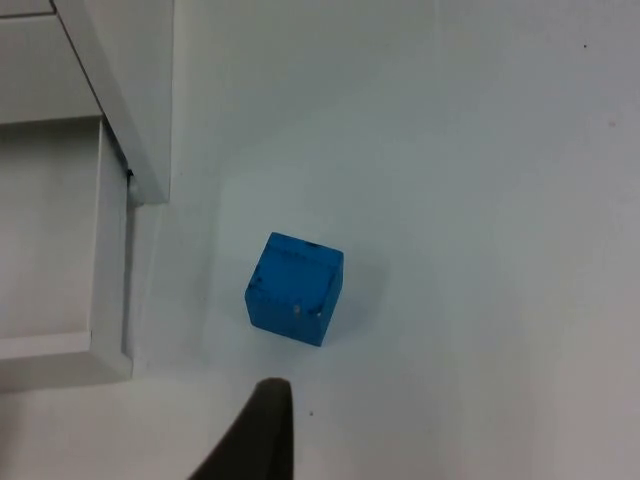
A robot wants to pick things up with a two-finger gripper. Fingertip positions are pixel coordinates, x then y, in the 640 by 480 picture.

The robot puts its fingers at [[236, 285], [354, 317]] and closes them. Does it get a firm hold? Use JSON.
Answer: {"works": true}

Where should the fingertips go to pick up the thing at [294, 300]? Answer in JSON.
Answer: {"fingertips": [[247, 278], [349, 309]]}

